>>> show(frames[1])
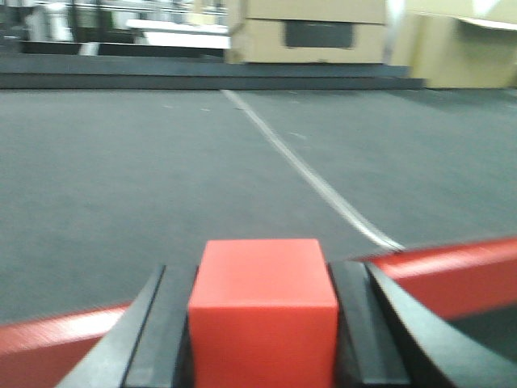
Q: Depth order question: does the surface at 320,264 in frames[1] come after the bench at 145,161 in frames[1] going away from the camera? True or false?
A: False.
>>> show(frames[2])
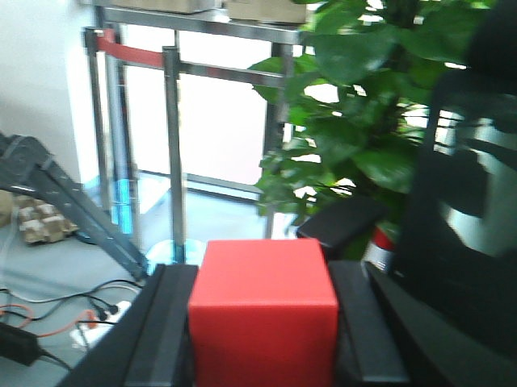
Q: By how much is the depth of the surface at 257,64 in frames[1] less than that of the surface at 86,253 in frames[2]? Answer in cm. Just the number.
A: 38.6
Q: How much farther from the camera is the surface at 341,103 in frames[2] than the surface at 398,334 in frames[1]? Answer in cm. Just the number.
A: 92.1
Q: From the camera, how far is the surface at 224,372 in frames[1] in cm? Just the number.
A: 9.3
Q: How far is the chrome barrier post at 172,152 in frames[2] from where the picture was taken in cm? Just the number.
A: 137.0
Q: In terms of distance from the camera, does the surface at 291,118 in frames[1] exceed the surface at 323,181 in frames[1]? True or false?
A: True.
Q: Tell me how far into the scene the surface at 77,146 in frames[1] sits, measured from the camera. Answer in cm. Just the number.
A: 79.4
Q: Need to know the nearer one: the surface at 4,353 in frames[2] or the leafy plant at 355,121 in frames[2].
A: leafy plant at 355,121 in frames[2]
